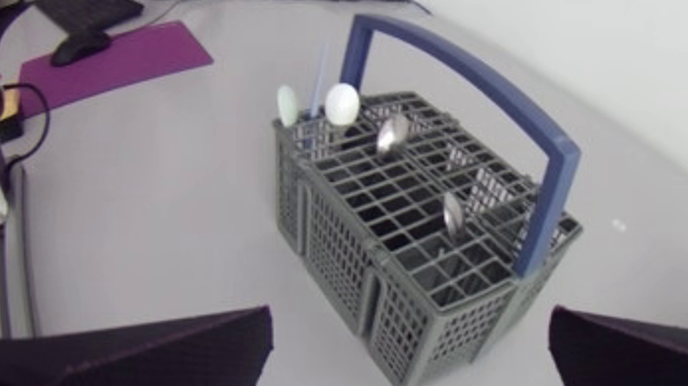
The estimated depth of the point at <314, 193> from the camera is 13.0 inches.
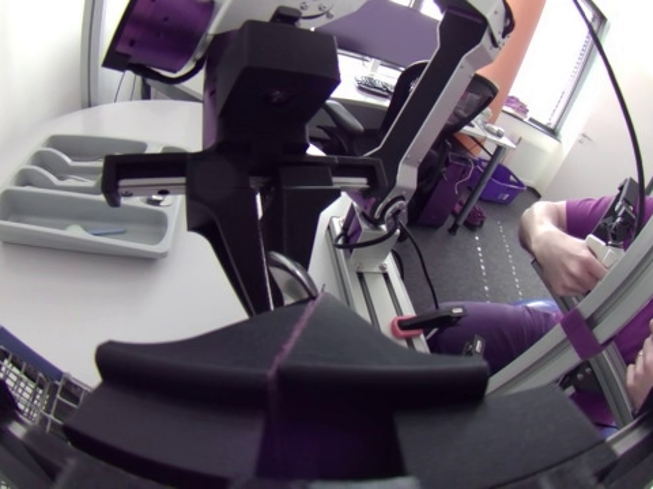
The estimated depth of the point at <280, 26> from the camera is 4.0 inches.
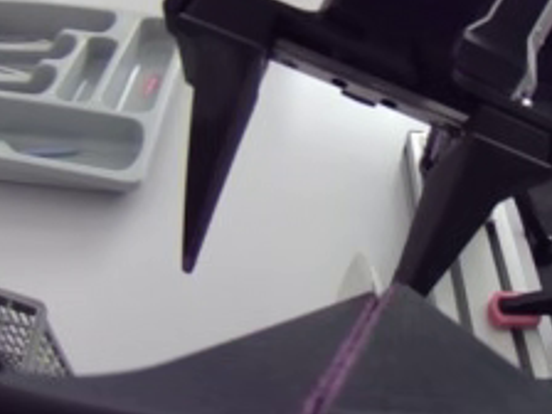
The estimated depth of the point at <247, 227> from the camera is 19.4 inches.
